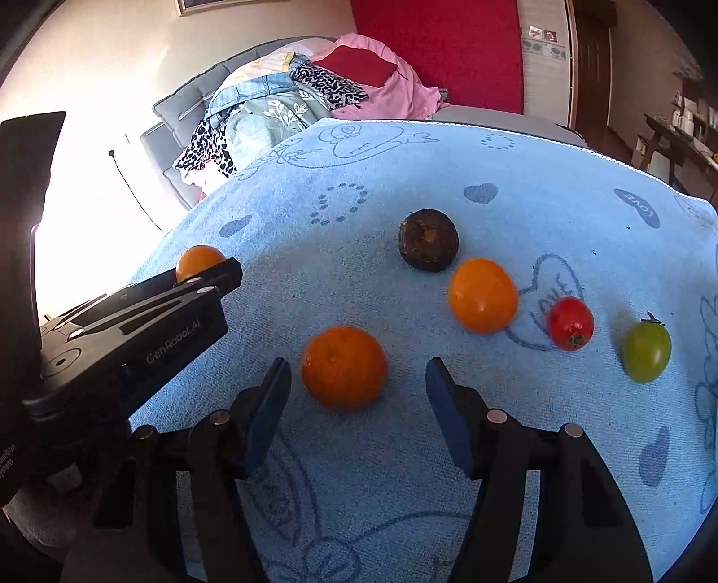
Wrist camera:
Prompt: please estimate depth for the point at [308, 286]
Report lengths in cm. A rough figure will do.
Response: 18 centimetres.

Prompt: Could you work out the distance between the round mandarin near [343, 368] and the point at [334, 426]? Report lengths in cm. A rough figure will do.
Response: 4 centimetres.

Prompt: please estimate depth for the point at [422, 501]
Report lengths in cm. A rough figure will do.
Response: 9 centimetres.

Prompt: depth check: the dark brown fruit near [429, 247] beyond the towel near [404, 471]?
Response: Yes.

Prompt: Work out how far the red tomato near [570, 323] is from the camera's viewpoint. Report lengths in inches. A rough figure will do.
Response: 4 inches.

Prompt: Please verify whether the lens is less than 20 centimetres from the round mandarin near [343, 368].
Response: Yes.

